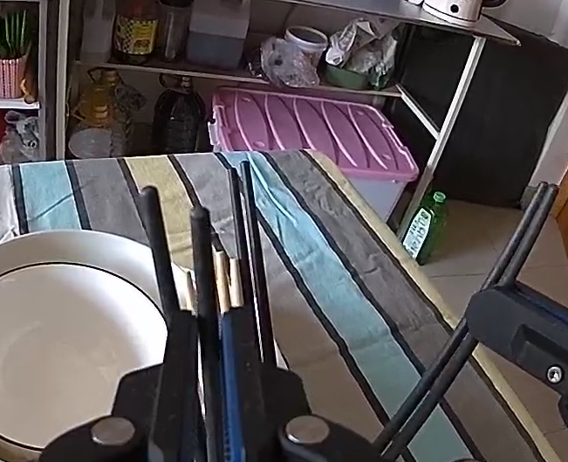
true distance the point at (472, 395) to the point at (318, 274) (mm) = 161
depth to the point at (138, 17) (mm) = 1249
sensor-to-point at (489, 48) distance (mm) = 1560
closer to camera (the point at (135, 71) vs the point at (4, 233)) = point at (4, 233)
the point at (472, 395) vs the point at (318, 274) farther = point at (318, 274)
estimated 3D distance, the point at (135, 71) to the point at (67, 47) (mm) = 411
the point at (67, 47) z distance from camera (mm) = 1011
